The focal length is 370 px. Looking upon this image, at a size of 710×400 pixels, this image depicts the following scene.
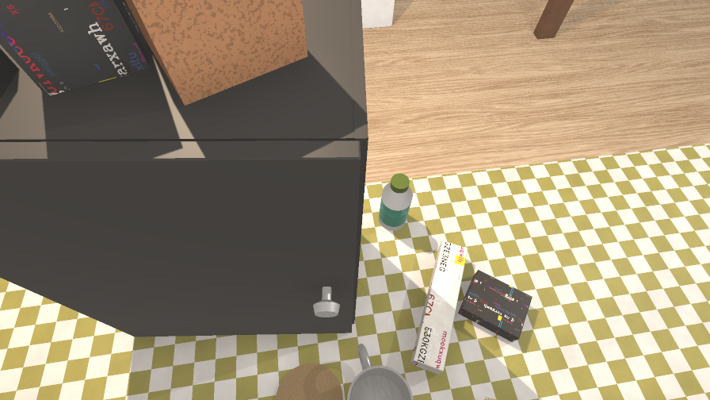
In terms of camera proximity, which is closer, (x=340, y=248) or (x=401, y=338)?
(x=340, y=248)

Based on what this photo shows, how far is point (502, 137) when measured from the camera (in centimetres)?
179.2

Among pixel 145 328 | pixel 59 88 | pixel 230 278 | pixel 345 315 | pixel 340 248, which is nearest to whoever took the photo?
pixel 59 88

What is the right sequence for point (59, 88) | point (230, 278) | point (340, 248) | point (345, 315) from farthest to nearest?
point (345, 315)
point (230, 278)
point (340, 248)
point (59, 88)

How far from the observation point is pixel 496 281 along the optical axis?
1.988 feet

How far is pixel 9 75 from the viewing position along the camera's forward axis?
9.25 inches

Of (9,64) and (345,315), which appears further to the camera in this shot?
(345,315)

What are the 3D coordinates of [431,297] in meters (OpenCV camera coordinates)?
(0.120, 0.152, 0.584)

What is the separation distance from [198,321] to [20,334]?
1.044 ft

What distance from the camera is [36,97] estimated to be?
0.230m

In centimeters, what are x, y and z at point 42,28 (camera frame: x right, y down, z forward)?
(-16.9, -9.3, 20.1)

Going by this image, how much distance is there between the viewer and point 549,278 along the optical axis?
64.1 centimetres

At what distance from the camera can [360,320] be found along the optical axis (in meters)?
0.598

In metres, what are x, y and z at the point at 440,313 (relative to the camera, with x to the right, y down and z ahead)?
(0.131, 0.173, 0.572)

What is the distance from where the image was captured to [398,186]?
1.927 ft

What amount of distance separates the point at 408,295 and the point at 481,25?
2.158 m

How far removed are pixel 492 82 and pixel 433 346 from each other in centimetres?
179.1

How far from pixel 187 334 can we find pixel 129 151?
44.8cm

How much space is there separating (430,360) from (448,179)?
1.157 ft

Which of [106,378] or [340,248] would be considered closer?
[340,248]

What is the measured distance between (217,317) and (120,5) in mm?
382

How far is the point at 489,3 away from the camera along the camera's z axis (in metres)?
2.387

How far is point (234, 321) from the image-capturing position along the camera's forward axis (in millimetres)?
511
